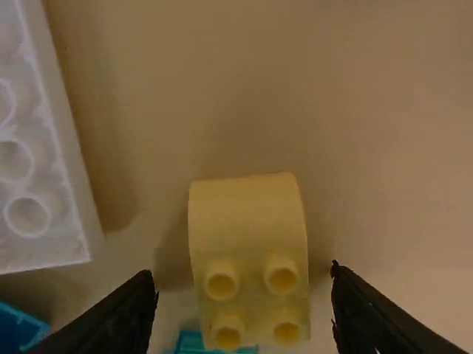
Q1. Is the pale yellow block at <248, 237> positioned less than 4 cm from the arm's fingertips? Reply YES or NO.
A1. YES.

